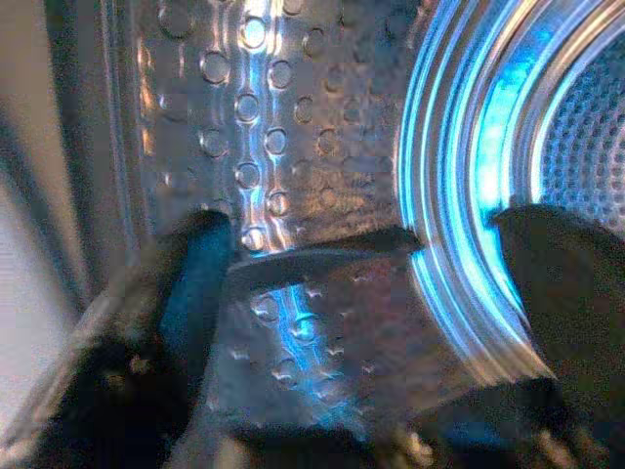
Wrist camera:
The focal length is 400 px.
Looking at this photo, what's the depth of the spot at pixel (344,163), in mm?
411 mm
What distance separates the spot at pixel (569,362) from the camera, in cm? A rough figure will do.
8 cm
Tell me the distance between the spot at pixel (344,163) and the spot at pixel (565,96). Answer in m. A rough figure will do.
0.23 m
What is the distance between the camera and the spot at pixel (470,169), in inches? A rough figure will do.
19 in
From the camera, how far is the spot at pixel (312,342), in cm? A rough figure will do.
38 cm
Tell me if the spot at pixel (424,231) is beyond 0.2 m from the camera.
yes
